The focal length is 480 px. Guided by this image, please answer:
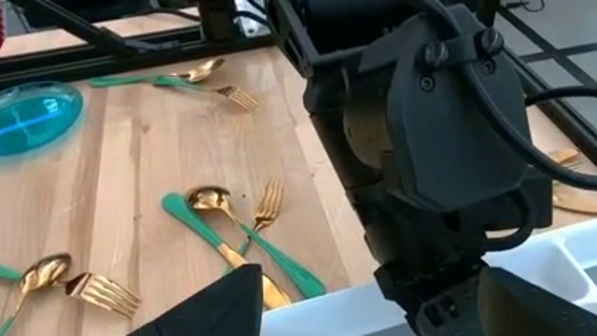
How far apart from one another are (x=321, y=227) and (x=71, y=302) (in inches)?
9.49

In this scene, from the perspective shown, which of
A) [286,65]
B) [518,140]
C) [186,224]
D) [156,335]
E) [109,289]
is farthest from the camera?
[286,65]

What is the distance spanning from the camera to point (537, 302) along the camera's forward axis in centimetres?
8.0

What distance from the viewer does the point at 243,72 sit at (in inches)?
27.49

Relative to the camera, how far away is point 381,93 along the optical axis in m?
0.191

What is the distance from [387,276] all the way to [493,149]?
11.3cm

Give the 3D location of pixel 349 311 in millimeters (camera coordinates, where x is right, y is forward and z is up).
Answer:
(40, 364, -112)

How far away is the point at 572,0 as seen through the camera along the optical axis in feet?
8.867

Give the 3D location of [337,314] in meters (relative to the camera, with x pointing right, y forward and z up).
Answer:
(0.031, 0.363, -0.114)

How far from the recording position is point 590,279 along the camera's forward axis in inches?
13.98

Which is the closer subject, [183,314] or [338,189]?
[183,314]

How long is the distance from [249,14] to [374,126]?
59.7 centimetres

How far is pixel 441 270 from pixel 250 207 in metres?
0.280

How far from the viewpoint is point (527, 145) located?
17.5 cm

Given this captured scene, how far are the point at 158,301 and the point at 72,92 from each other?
389 mm

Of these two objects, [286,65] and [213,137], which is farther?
[286,65]

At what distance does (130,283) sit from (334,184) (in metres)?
0.227

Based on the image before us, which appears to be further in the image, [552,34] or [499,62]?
[552,34]

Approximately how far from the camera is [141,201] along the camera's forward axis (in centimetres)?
52.3

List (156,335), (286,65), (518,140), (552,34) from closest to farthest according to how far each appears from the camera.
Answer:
1. (156,335)
2. (518,140)
3. (286,65)
4. (552,34)

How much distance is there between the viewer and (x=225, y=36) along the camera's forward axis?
737 mm

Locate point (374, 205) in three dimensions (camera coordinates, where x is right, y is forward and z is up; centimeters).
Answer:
(4.2, 25.7, -2.1)

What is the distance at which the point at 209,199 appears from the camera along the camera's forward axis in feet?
1.635
